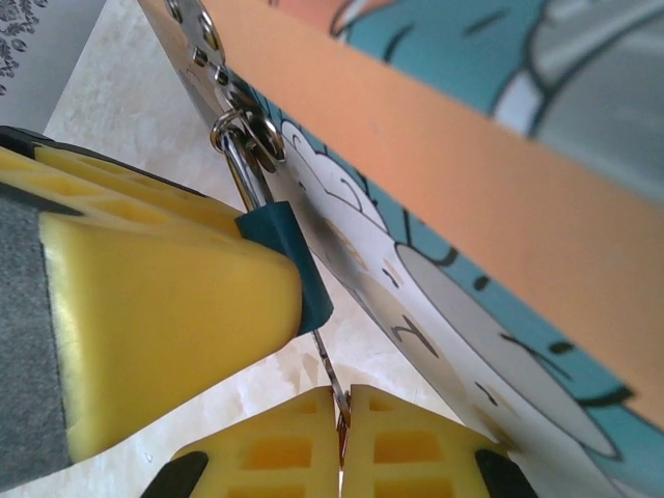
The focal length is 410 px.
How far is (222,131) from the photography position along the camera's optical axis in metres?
0.086

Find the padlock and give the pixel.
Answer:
[295, 257]

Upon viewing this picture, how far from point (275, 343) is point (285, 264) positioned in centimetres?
1.4

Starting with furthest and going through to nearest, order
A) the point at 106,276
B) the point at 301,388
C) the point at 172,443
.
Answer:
the point at 172,443
the point at 301,388
the point at 106,276

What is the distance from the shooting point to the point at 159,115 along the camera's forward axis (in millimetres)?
318

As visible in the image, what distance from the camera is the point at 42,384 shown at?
0.178 ft

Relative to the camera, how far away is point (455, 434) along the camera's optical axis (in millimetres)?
68

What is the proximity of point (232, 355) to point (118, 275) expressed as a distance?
0.072 ft

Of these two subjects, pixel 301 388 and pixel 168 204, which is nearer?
pixel 168 204

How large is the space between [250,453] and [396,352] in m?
0.094

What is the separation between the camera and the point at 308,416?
75mm

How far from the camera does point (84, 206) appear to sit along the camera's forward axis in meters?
0.060

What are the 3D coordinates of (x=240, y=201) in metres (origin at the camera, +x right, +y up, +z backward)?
(-0.052, 0.029, -0.230)

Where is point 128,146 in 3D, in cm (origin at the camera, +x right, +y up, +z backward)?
(-17.0, 8.9, -33.7)

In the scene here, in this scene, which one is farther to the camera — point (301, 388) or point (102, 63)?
point (102, 63)

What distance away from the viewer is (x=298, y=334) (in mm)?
77

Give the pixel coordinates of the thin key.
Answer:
(329, 368)

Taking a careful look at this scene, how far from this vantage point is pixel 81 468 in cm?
25.6

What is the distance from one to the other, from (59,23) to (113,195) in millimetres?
605
